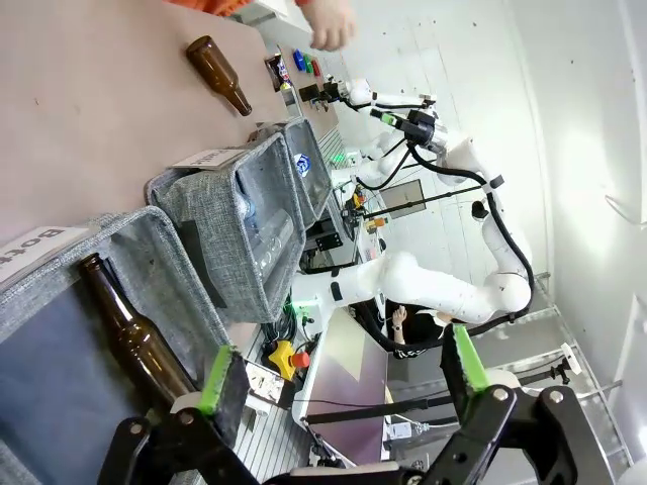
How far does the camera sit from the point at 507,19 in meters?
2.29 metres
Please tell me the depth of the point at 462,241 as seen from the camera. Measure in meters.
3.27 metres
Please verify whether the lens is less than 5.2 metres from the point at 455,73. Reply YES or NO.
YES
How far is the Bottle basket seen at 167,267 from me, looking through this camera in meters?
0.37 metres
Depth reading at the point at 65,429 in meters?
0.23 metres
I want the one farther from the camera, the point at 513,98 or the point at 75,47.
the point at 513,98
